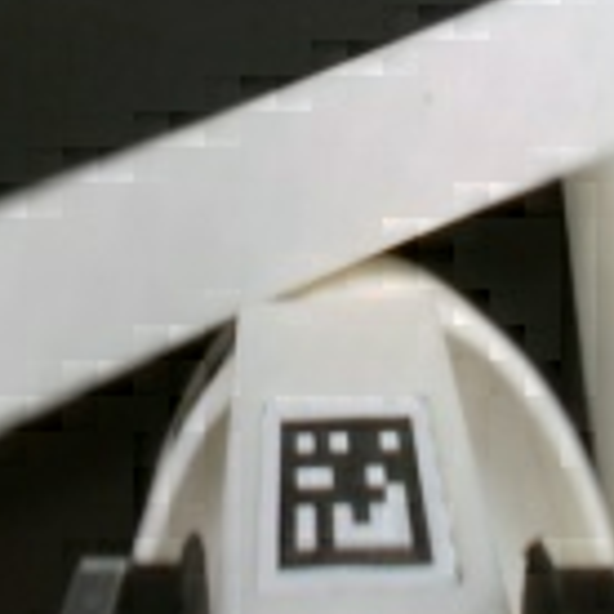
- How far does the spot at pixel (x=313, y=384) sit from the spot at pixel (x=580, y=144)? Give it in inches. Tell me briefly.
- distance from the spot at pixel (x=580, y=144) to the spot at pixel (x=313, y=384) is roughly 2.5 in
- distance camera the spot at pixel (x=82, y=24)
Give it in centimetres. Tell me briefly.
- From the viewpoint of this photo, the spot at pixel (x=82, y=24) is 15.2 cm away.
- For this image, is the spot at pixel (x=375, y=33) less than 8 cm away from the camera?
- No.
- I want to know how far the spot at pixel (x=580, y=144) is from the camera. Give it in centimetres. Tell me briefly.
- The camera is separated from the spot at pixel (x=580, y=144) by 13.2 cm.
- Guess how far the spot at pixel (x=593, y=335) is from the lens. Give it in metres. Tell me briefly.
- Looking through the camera, the spot at pixel (x=593, y=335) is about 0.159 m away.
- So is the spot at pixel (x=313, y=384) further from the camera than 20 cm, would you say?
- No.
